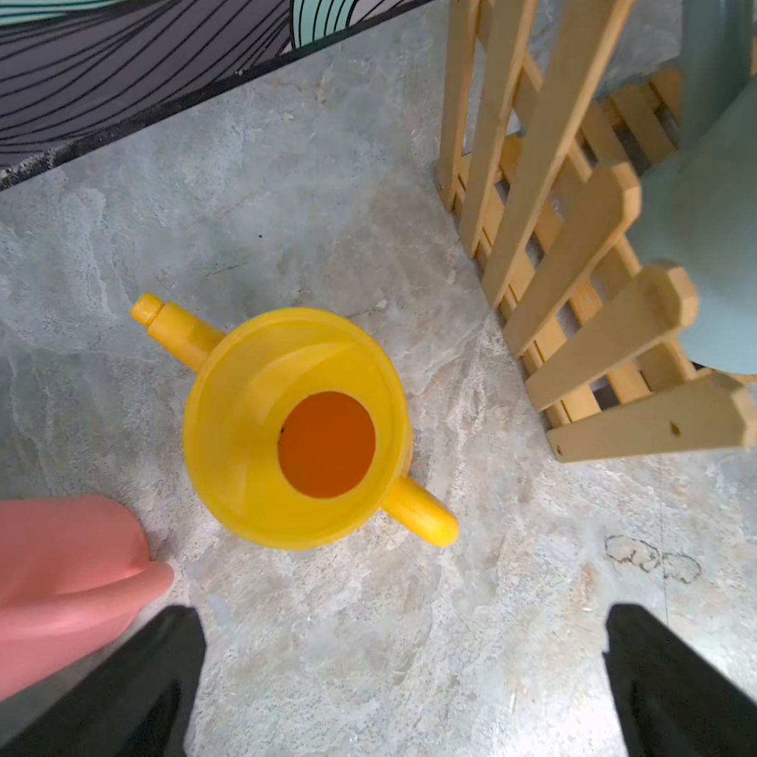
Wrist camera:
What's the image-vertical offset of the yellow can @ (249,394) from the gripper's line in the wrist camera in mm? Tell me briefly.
6 mm up in the wrist view.
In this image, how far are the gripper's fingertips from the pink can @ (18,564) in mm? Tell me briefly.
Close to 197 mm.
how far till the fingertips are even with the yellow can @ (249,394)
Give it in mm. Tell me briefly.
Looks like 91 mm.
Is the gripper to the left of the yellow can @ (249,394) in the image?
no
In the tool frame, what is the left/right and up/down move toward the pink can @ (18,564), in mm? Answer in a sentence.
Move the gripper 171 mm left and 65 mm down.
